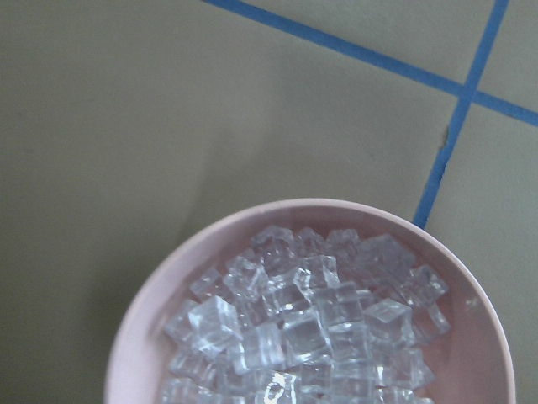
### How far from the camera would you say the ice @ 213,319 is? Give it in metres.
About 0.218 metres.

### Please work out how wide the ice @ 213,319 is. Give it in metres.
About 0.029 metres.

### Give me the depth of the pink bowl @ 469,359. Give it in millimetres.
About 215 millimetres.

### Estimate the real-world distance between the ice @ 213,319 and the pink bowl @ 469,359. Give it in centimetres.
About 14.4 centimetres.

